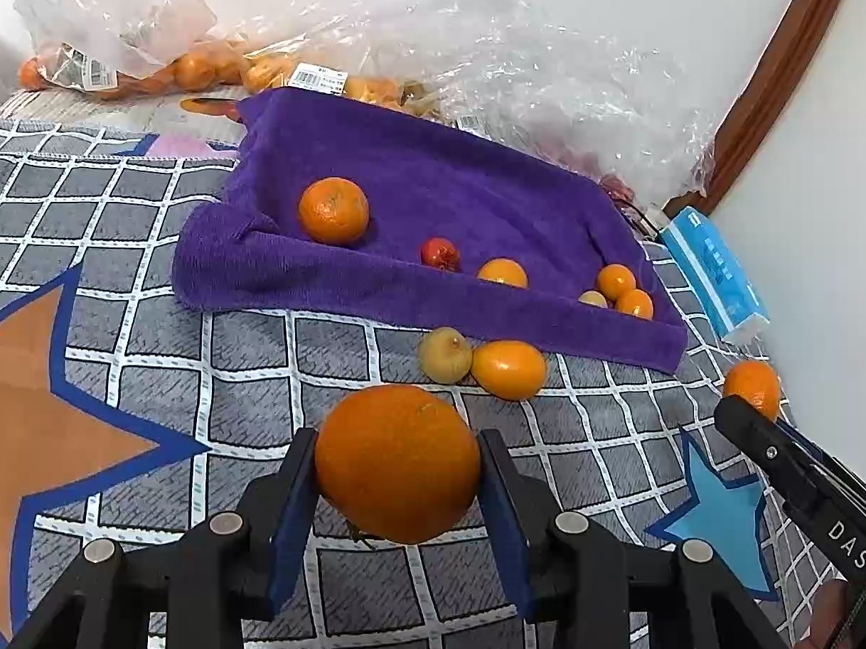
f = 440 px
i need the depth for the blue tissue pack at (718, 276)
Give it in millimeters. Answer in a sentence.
The blue tissue pack at (718, 276) sits 381 millimeters from the camera.
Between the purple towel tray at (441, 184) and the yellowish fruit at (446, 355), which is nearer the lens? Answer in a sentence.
Comparing the yellowish fruit at (446, 355) and the purple towel tray at (441, 184), the smaller distance from the camera belongs to the yellowish fruit.
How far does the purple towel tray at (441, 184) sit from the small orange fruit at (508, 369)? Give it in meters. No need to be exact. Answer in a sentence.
The direct distance between the small orange fruit at (508, 369) and the purple towel tray at (441, 184) works out to 0.20 meters.
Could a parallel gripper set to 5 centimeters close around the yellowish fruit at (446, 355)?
Yes.
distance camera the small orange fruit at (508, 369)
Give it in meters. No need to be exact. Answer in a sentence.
The small orange fruit at (508, 369) appears at a camera distance of 0.22 meters.
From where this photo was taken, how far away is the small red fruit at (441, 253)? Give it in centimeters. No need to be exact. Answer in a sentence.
The distance between the lens and the small red fruit at (441, 253) is 26 centimeters.
